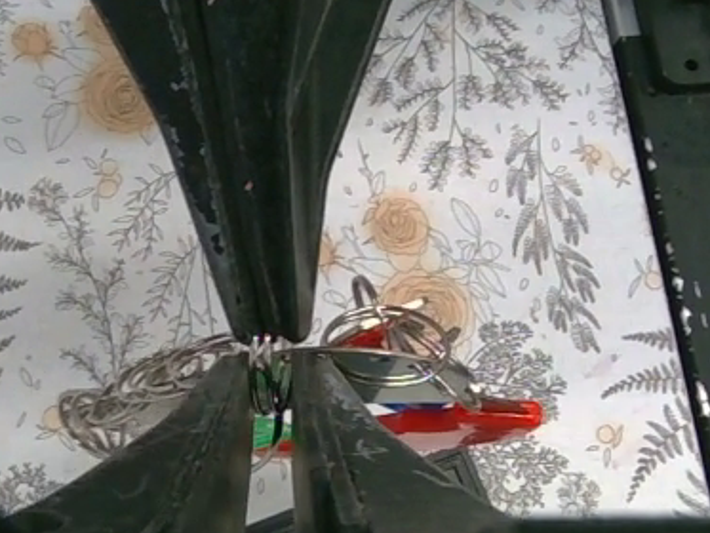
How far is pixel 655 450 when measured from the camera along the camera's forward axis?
35.5 centimetres

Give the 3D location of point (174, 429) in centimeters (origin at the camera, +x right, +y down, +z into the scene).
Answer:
(-2.3, 2.0, 10.1)

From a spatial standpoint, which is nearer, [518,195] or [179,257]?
[179,257]

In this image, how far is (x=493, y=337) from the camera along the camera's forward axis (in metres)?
0.363

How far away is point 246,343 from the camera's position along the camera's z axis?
13.3 cm

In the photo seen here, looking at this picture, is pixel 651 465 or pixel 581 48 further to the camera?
pixel 581 48

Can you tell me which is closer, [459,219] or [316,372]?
[316,372]

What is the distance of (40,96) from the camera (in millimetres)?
376

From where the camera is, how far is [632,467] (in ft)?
1.156

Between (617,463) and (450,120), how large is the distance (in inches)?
6.65

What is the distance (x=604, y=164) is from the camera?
39.2cm

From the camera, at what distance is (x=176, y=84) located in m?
0.110

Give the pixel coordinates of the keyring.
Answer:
(484, 417)

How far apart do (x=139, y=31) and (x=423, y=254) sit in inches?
10.72

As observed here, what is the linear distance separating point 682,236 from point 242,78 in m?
0.319

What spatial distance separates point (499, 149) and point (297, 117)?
10.85 inches

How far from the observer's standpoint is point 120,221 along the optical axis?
36.2 centimetres

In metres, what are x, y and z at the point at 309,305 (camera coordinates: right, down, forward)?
(-0.008, 0.007, 0.138)
